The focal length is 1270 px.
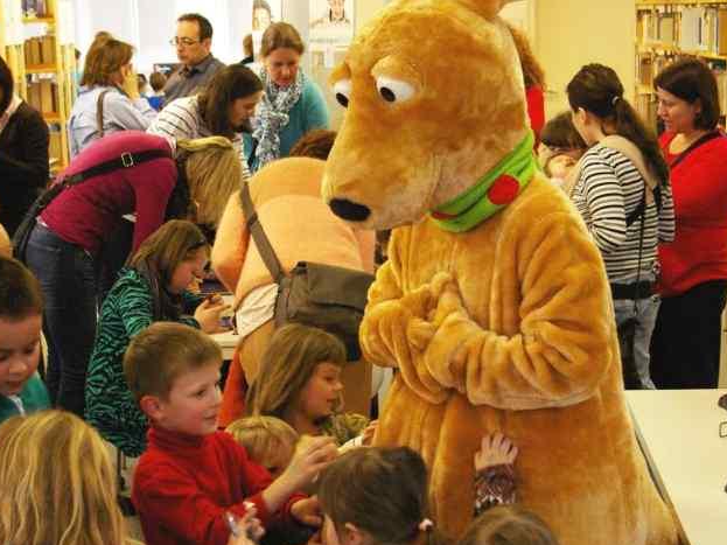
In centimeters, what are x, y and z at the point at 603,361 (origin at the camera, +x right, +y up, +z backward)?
(44, -16, -234)

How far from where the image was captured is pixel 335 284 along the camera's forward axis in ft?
11.8

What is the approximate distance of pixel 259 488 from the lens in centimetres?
288

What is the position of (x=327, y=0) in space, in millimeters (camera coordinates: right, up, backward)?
(-252, 1899, -8864)

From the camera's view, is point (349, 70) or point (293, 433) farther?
point (293, 433)

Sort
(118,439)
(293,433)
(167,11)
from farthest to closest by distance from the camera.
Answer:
(167,11) → (118,439) → (293,433)

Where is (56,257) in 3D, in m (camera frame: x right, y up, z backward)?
(-1.16, 0.06, -4.82)

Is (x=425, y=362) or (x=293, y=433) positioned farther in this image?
(x=293, y=433)

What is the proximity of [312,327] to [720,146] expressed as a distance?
7.13 feet

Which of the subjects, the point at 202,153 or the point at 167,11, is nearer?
the point at 202,153

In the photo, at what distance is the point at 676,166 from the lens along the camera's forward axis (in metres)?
5.01

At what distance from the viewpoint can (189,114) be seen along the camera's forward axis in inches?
216

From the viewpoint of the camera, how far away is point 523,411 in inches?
96.5

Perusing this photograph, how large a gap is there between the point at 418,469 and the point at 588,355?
0.38 meters

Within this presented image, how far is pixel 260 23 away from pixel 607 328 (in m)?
6.77

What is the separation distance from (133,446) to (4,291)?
1.80 metres

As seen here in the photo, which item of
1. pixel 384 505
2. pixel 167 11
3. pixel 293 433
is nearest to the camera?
pixel 384 505

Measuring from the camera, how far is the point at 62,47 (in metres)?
11.8

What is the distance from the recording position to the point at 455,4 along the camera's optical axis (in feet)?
7.88

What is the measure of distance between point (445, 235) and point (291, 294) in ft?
3.68

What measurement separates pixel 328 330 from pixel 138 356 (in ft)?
3.03

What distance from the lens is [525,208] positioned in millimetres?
2408

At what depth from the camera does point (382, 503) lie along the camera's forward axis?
7.57ft
